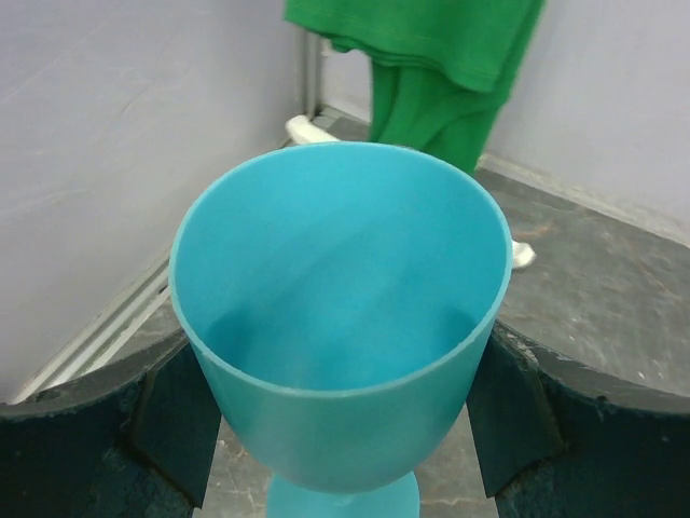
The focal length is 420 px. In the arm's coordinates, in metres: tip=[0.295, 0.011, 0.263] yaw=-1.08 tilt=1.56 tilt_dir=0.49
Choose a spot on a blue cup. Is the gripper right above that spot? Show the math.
Blue cup: at (341, 269)
Going straight down, the gripper lands at: (341, 337)
Error right in the picture ≈ -0.002 m
Error up in the picture ≈ 0.015 m
Picture right, in the arm's axes = (cos(yaw), sin(yaw)) = (cos(-1.08), sin(-1.08)) = (0.471, -0.882)
Picture up, in the arm's axes = (-sin(yaw), cos(yaw)) = (0.882, 0.471)
Move = error right × picture right + error up × picture up = -0.002 × (0.471, -0.882) + 0.015 × (0.882, 0.471) = (0.012, 0.009) m
Goal = tip + move = (0.295, 0.011) + (0.012, 0.009) = (0.307, 0.020) m
Distance to move = √(0.012² + 0.009²) = 0.015 m
Lined up (within 0.02 m)? 0.015 < 0.02, so yes
